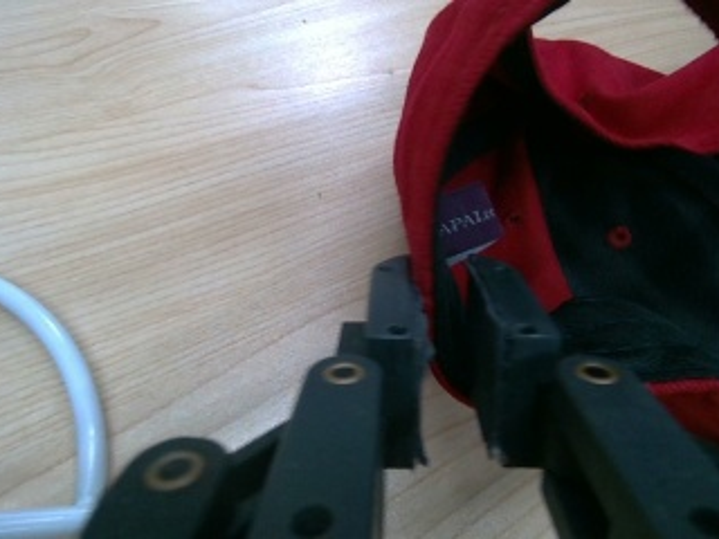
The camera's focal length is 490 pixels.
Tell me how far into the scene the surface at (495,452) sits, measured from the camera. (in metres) 0.078
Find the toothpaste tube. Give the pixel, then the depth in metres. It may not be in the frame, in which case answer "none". none
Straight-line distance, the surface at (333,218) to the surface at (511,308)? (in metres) 0.087
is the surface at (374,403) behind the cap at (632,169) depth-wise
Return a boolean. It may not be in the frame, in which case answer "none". false
